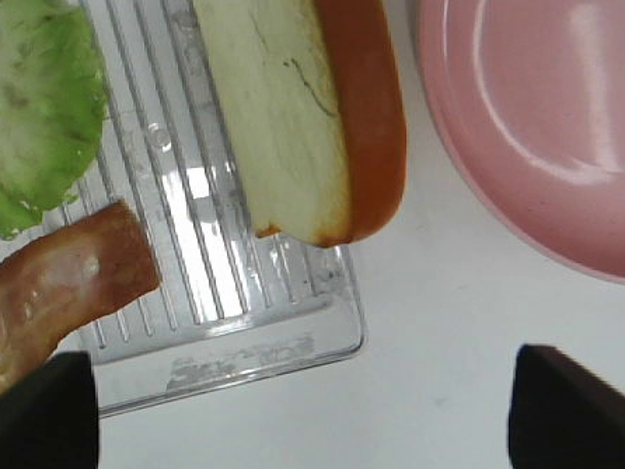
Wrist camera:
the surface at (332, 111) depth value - 17.2 centimeters.
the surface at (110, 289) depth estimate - 30.2 centimeters.
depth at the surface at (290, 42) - 18.6 centimeters.
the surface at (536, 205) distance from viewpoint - 30.3 centimeters.
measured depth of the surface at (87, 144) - 29.3 centimeters.
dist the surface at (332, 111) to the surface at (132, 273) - 16.3 centimeters.
